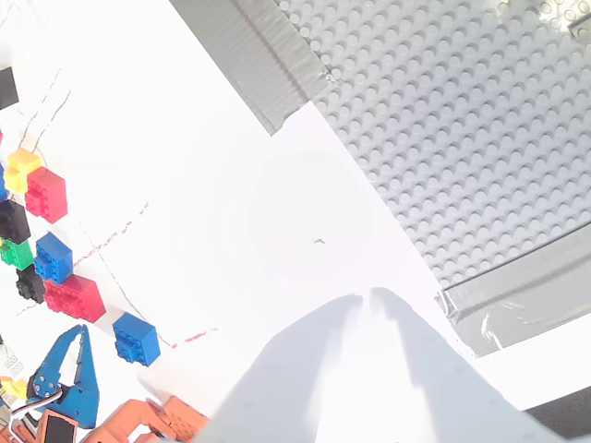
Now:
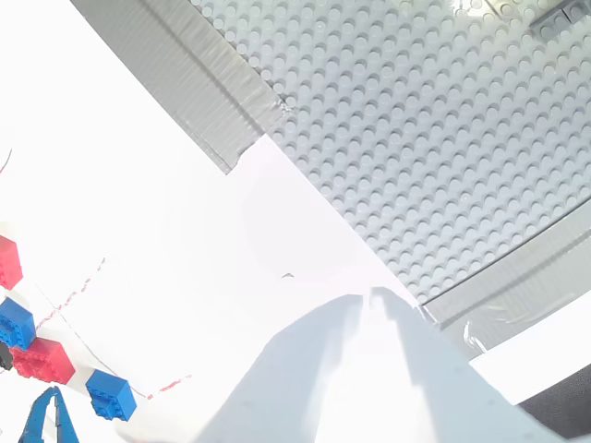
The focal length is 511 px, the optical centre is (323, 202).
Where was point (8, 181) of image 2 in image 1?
[64, 120]
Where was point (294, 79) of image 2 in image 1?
[340, 52]
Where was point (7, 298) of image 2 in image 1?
[49, 232]
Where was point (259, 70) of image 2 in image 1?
[309, 40]
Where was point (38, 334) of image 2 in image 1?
[74, 271]
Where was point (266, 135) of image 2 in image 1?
[311, 102]
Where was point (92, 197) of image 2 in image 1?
[143, 143]
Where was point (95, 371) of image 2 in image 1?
[125, 314]
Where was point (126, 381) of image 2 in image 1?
[153, 327]
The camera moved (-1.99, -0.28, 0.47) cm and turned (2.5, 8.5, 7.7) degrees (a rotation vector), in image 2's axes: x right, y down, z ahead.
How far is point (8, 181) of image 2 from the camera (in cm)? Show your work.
Match in image 1: (64, 120)
Lens distortion: too large to triangulate
Depth by eye ≈ 27.7 cm
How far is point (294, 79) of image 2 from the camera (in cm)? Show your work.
Match in image 1: (340, 52)
Lens distortion: too large to triangulate
Depth by eye ≈ 20.9 cm
